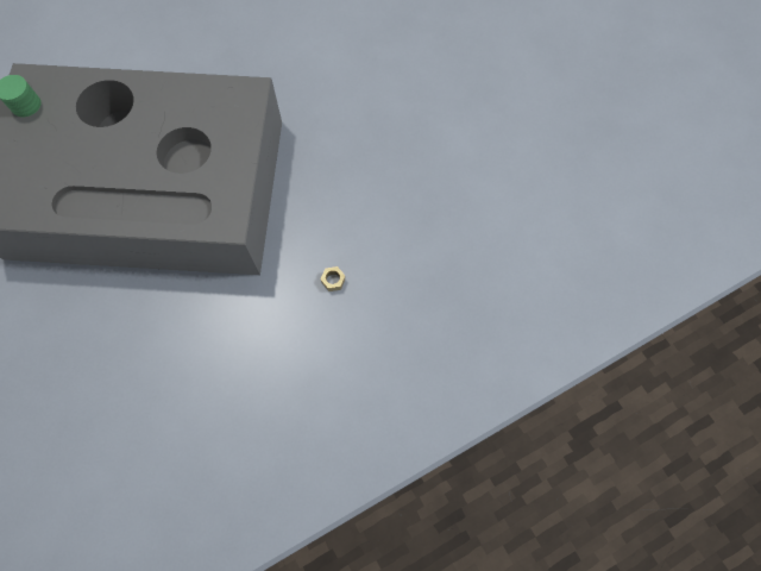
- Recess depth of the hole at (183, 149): 9 mm
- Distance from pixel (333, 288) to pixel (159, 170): 89 mm
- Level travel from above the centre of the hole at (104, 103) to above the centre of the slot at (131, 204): 55 mm
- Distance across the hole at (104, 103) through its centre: 25 mm
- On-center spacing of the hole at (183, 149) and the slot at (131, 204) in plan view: 32 mm
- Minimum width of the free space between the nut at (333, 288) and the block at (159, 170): 28 mm
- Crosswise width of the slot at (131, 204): 15 mm
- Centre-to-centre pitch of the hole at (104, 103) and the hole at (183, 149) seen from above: 45 mm
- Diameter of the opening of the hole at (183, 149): 23 mm
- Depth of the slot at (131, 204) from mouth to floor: 3 mm
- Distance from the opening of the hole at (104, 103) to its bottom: 21 mm
